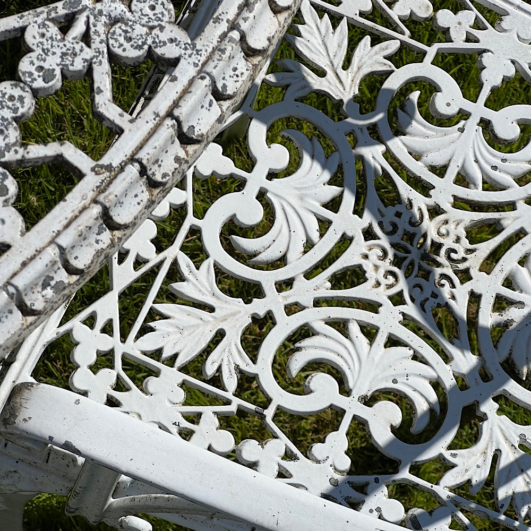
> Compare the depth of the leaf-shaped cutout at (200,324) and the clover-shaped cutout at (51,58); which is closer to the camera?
The clover-shaped cutout.
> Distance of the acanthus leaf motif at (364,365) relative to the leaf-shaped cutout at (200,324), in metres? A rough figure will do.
Around 0.14 m.
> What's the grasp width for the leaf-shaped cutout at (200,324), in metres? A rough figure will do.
Around 0.12 m.
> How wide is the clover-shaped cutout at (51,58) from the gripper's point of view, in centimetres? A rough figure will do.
Around 5 cm.
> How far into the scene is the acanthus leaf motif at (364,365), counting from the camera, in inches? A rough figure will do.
Around 33 in.
